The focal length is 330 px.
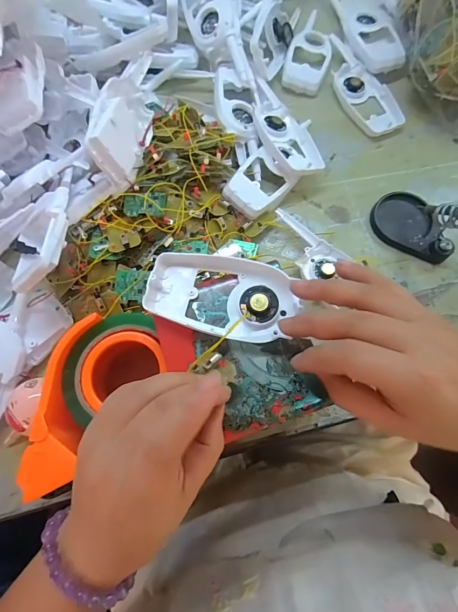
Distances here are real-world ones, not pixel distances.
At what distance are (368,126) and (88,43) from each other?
0.356 m

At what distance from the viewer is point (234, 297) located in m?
0.250

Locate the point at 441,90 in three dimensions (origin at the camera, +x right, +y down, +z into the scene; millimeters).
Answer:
(257, -260, 403)

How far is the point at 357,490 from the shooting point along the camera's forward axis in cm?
34.8

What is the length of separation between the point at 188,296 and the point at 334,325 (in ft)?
0.378

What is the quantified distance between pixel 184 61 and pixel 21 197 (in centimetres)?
27.0

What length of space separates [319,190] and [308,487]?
0.333m

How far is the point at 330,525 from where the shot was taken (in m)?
0.300

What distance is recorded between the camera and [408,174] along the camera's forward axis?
1.321ft

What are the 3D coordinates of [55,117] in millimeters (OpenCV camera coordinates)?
(-189, -206, 364)

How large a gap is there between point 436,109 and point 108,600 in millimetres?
576

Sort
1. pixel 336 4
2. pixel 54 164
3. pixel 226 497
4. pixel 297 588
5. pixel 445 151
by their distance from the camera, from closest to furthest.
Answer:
pixel 297 588 → pixel 54 164 → pixel 226 497 → pixel 445 151 → pixel 336 4

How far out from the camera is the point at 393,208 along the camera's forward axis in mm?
382

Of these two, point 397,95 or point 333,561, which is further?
point 397,95

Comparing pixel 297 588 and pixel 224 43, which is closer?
pixel 297 588

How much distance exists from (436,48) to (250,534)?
1.879 ft

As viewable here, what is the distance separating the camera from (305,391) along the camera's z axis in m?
0.233

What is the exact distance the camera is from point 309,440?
16.10 inches

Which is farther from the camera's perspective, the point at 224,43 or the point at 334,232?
the point at 224,43

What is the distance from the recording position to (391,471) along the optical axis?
1.348 feet

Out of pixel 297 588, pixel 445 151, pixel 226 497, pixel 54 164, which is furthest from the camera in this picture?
pixel 445 151

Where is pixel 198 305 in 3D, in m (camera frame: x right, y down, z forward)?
(-0.023, 0.000, 0.256)

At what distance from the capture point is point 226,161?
387 mm
